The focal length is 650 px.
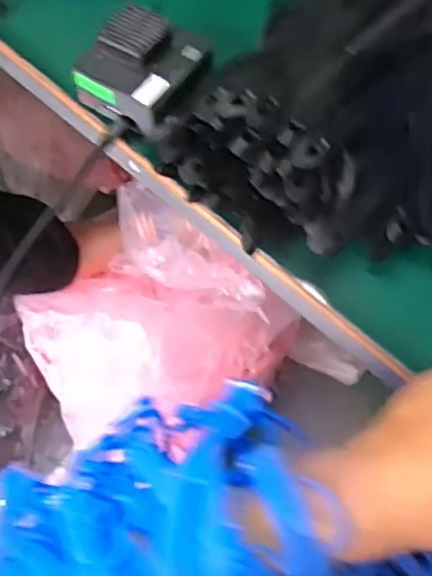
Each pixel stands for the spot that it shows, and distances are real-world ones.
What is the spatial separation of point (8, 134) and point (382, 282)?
3.414 ft

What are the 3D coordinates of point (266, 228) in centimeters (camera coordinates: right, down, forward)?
(3.2, -3.8, 41.3)

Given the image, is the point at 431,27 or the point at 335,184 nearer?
the point at 335,184

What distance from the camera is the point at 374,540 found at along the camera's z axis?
0.26 m

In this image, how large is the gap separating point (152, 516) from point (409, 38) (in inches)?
12.91

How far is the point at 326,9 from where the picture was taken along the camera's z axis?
0.42 m

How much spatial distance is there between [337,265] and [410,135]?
0.09 m

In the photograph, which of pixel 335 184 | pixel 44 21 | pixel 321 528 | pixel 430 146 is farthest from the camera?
pixel 44 21

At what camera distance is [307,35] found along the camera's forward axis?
41.4cm

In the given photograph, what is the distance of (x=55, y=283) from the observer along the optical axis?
844 mm

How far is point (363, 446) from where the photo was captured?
11.12 inches

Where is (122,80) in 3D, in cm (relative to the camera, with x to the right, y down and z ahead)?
(-6.4, -14.2, 43.9)

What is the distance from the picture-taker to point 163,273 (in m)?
0.77

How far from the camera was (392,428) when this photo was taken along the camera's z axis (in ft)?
0.93

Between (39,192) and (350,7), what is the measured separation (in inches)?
34.72

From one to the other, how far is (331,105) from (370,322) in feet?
0.43

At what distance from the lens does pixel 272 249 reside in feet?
1.36

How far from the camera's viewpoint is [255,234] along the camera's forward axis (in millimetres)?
398

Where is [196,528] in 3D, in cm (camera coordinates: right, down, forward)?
(-0.8, 10.0, 27.0)

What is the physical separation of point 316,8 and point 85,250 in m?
0.52

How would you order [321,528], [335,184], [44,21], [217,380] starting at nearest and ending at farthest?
[321,528]
[335,184]
[44,21]
[217,380]

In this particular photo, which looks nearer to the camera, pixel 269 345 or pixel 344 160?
pixel 344 160

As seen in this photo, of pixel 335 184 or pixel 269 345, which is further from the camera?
pixel 269 345
